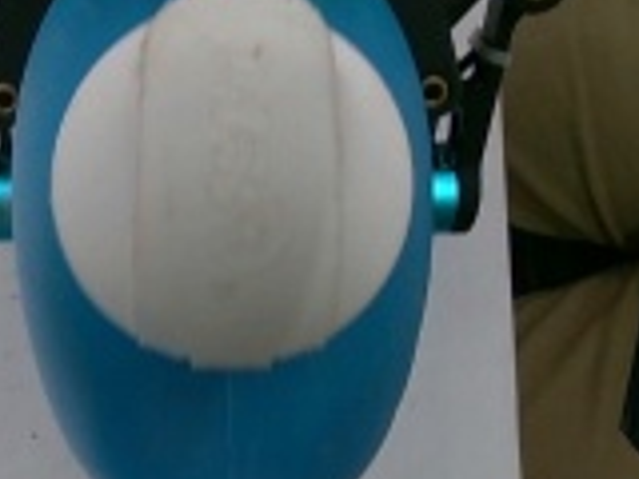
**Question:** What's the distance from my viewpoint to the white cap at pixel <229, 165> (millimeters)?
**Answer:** 76mm

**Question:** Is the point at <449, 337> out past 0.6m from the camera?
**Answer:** No

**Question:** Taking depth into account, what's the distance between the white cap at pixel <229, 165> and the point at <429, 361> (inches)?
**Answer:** 10.2in

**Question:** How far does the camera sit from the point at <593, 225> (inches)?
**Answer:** 19.4in

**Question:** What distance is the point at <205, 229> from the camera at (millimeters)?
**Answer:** 78mm

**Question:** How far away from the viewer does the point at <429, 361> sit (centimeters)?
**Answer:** 32.5cm

